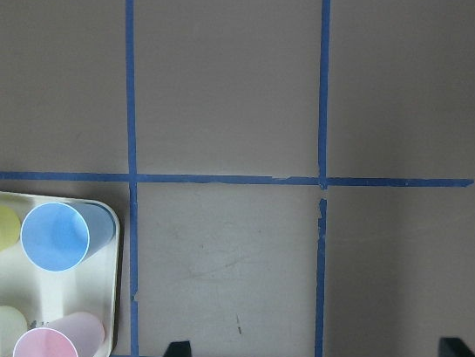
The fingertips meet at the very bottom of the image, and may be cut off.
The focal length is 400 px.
Input: Still short of the blue cup at (63, 234) after the jaws advance 600 mm straight ahead? Return a boolean.
Output: false
Input: What lateral correction lines the TCP up with the blue cup at (63, 234)? Answer in a sentence.
Output: The side-to-side move that centers the gripper on the blue cup at (63, 234) is 284 mm to the left.
